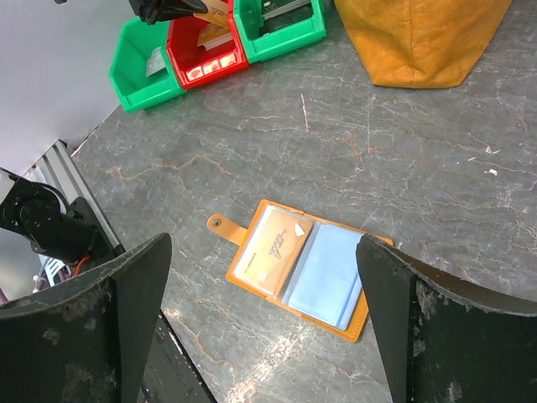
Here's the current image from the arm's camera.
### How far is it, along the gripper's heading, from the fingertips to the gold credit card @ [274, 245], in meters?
That'd be 0.11 m.

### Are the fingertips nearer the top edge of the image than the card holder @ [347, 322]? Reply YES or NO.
YES.

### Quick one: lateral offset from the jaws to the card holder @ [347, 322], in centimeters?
8 cm right, approximately.

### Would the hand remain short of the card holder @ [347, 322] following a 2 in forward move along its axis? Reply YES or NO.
NO

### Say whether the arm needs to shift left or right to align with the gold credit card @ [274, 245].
Going by the photo, right.

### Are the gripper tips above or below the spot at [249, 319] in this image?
In the image, the gripper tips are above the spot at [249, 319].

